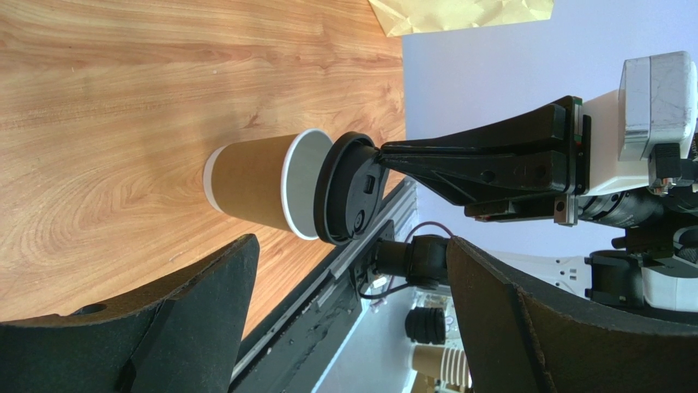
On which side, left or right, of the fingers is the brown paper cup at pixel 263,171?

That's left.

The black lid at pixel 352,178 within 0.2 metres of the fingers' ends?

yes

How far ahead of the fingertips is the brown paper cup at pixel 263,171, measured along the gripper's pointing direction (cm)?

Still 9.8 centimetres.

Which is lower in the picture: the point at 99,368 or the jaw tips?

The point at 99,368 is lower in the picture.

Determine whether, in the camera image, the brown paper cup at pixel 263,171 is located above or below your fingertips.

The brown paper cup at pixel 263,171 appears above the fingertips in the camera image.

